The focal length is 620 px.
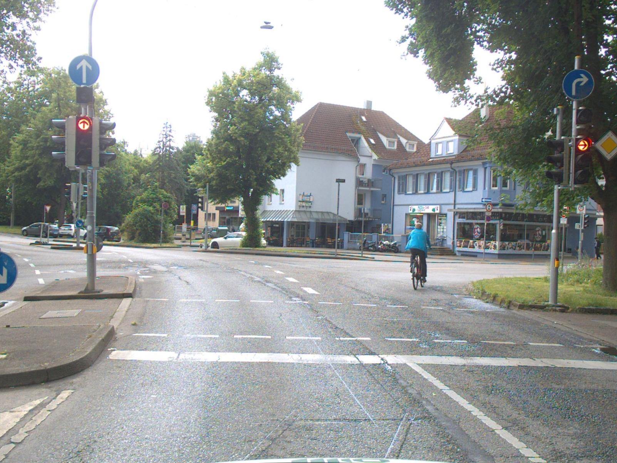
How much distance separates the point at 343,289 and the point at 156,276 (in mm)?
6008

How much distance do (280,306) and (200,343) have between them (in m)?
4.01

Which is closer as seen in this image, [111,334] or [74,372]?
[74,372]

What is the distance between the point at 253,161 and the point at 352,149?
23.9m

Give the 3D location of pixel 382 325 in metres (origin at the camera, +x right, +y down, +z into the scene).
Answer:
(1.19, 1.44, 10.03)

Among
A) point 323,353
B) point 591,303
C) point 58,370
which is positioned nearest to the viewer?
point 58,370

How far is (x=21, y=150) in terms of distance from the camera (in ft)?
238

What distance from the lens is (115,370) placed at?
21.1 feet

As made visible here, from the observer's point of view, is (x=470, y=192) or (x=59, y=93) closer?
(x=470, y=192)

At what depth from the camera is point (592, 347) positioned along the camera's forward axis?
875cm

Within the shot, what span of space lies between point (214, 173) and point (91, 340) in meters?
33.4

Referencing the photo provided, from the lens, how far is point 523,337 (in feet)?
30.8

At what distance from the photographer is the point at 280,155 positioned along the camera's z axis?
4098 cm

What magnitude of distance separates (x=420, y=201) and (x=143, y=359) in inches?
1921

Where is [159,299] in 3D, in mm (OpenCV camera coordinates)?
(-2985, 1295, 12449)

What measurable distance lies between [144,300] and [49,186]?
6671cm

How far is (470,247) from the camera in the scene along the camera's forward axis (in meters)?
48.7

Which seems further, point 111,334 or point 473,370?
point 111,334

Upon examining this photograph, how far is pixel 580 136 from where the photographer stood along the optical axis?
51.1 ft

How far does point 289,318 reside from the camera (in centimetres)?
1035

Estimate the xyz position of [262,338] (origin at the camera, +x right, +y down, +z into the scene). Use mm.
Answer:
(-623, 1374, 8410)

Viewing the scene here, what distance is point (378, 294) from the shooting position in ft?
49.8

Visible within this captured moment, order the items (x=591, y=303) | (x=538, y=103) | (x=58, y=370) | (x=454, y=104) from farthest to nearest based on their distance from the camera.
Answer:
(x=454, y=104) > (x=538, y=103) > (x=591, y=303) > (x=58, y=370)
